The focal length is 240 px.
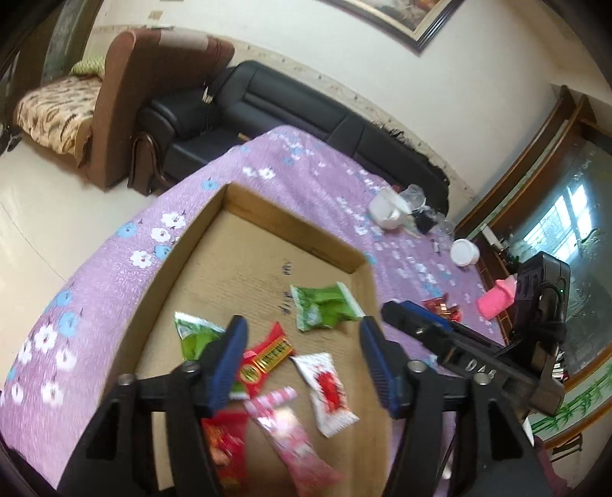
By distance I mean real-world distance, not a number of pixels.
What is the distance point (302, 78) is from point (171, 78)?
35.45 inches

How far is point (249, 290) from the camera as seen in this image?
0.703ft

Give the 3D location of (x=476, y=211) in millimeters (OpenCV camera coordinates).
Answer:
(1339, -364, 1446)

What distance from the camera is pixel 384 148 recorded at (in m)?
1.370

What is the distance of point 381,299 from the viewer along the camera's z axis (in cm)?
32.2

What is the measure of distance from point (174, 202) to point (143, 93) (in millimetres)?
1108

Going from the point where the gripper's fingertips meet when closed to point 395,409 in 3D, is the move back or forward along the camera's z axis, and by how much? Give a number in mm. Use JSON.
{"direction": "back", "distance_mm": 71}

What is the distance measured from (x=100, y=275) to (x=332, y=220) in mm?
333

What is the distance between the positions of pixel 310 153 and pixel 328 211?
249 mm

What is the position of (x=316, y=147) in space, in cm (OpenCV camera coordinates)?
(3.7, -30.9, 60.7)

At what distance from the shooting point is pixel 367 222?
0.451 metres

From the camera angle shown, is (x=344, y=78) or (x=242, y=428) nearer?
(x=242, y=428)

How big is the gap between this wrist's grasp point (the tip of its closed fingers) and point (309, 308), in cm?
9.5

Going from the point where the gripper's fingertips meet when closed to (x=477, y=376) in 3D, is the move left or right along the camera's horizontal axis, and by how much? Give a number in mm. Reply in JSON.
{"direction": "right", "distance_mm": 63}

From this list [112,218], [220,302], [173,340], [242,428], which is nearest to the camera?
[242,428]

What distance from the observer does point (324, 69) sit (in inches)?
49.09

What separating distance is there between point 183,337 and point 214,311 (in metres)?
0.050

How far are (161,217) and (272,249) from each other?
12.8 cm

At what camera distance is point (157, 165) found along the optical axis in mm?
992

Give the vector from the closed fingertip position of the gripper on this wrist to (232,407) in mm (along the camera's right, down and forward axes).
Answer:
(-49, 69, 6)

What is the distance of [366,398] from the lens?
0.188m

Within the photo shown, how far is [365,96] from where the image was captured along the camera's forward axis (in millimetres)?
1335

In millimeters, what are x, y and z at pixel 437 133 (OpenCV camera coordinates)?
(1017, -948, 1394)

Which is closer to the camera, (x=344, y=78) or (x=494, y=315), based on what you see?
(x=494, y=315)

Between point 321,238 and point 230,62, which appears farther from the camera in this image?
point 230,62

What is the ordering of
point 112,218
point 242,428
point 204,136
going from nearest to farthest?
point 242,428 → point 112,218 → point 204,136

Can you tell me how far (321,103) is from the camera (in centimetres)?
125.2
